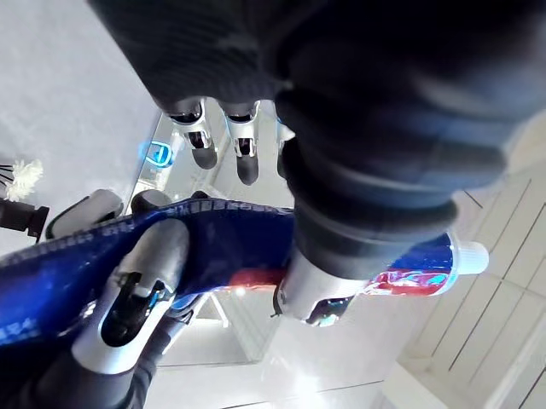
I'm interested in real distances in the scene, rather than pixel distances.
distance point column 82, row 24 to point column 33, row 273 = 501 millimeters.
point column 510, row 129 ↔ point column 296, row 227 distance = 61 millimeters.
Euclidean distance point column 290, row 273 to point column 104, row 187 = 536 millimeters.
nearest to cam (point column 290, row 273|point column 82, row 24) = Point column 290, row 273.
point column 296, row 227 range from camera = 90 millimeters.
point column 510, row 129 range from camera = 53 millimeters.
